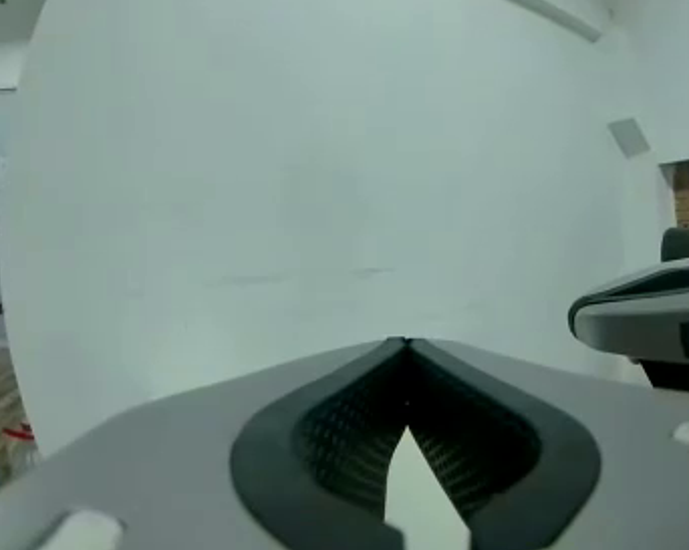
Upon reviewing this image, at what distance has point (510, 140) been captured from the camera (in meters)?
0.839

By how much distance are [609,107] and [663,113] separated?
0.896ft

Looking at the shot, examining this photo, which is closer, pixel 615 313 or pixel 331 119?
pixel 615 313

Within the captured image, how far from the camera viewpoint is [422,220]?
79.7 cm

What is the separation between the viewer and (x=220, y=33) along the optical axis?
1.930 feet

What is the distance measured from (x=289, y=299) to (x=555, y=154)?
1049 millimetres

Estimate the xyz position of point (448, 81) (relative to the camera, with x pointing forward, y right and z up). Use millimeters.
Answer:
(754, 303, 579)

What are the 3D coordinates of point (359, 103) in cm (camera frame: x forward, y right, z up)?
(70.5, 2.8, 44.1)

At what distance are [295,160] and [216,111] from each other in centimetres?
21.9

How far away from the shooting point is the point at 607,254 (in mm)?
1057

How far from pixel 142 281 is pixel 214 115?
1.333 feet

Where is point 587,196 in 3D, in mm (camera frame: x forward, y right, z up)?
(977, 994, 282)

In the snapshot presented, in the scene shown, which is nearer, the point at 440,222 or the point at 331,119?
the point at 331,119

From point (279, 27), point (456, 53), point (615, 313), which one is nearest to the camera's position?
point (615, 313)

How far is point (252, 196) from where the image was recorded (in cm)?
68.3

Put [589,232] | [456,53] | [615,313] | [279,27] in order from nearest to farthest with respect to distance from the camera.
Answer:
[615,313] < [279,27] < [456,53] < [589,232]

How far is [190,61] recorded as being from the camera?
58.7 centimetres

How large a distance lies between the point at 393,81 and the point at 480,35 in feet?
1.409

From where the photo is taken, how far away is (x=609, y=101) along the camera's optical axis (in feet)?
3.190

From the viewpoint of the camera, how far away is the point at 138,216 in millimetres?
628

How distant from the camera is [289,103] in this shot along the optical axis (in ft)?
2.178

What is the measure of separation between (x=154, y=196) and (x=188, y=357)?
1.211ft
